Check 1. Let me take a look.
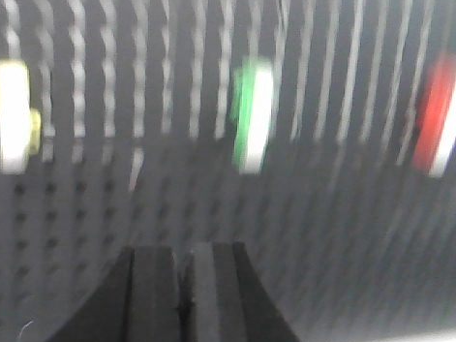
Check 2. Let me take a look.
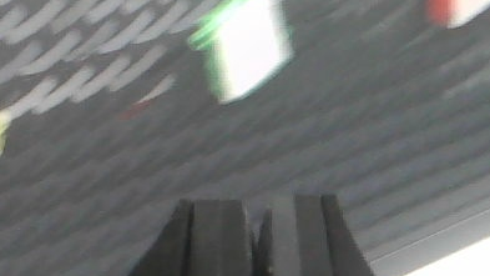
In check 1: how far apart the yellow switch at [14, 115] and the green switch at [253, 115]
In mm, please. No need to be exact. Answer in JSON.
{"result_mm": 130}
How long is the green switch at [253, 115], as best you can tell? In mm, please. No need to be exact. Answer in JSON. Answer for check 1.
{"result_mm": 75}
